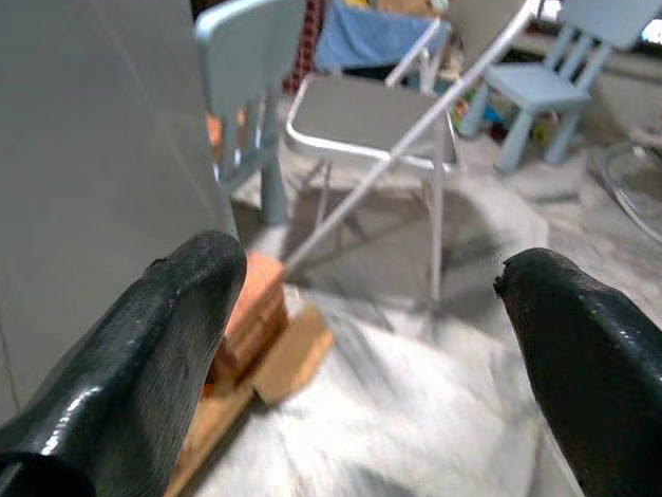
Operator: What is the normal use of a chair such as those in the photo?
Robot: A chair is normally used for sitting on.
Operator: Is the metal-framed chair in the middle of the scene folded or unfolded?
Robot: The metal-framed chair is unfolded.
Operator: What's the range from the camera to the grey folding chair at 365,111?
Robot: 92.2 cm
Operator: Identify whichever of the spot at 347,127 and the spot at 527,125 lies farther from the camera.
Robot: the spot at 527,125
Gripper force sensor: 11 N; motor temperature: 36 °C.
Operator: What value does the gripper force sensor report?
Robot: 11 N
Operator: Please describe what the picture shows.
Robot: The picture shows a cluttered indoor floor area with a metal-framed folding chair, light blue chairs and a cardboard-coloured object, viewed between two black gripper fingers.
